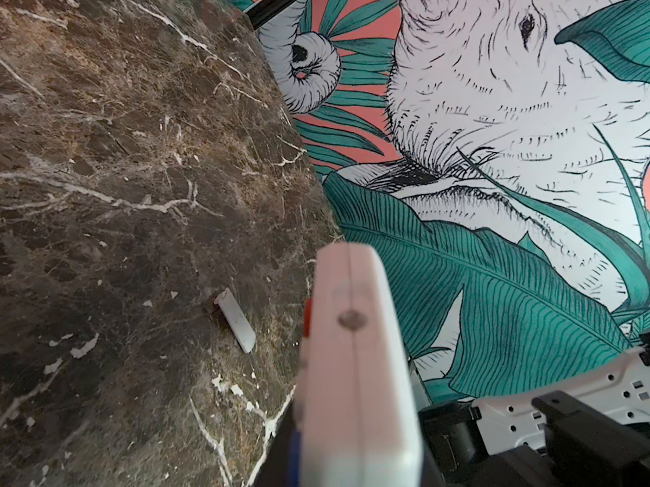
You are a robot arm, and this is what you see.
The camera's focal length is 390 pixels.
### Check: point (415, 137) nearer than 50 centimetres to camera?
no

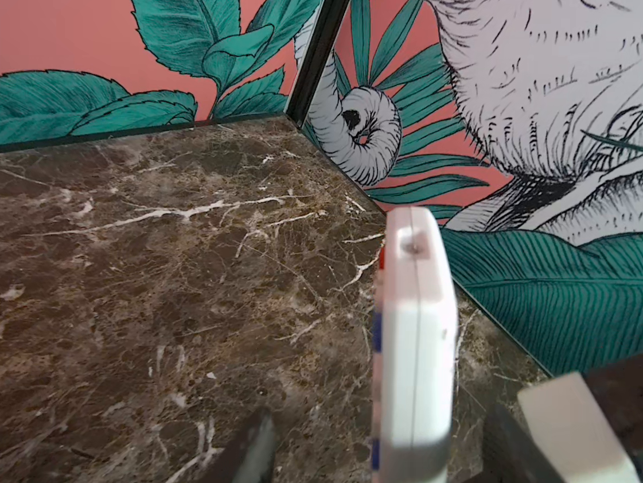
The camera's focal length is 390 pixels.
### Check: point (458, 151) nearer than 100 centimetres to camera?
yes

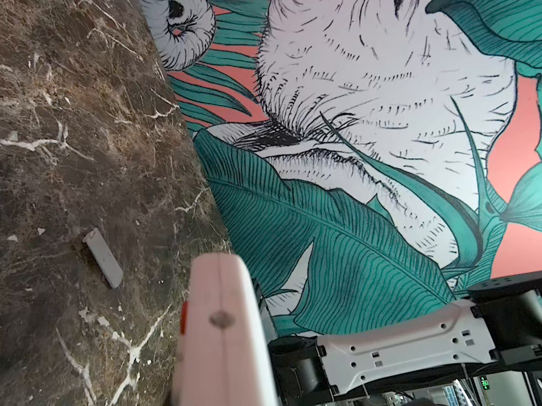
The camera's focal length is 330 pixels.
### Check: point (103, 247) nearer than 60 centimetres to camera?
yes

